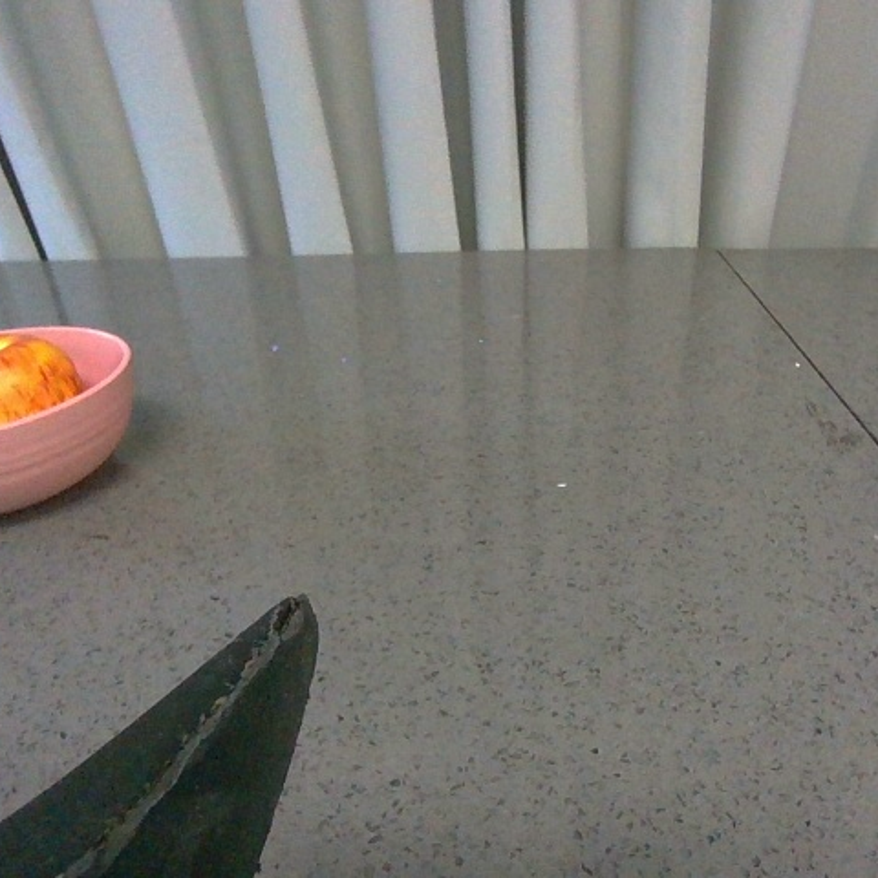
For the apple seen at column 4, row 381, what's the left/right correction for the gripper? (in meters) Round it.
0.24 meters left
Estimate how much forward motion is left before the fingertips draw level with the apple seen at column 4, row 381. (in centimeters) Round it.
22 centimeters
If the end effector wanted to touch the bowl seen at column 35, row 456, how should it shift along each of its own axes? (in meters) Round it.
0.21 meters left, then 0.08 meters down, then 0.18 meters forward
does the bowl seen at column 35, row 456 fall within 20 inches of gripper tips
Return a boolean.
true
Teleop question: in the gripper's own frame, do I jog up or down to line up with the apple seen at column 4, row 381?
down
